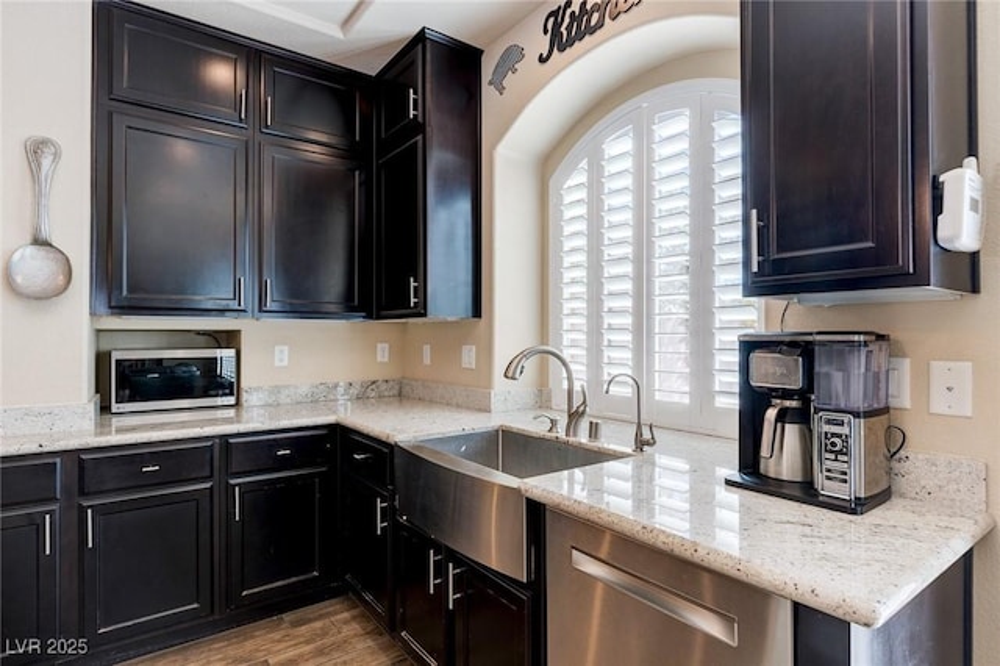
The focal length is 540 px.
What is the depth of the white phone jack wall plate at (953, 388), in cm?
119.4
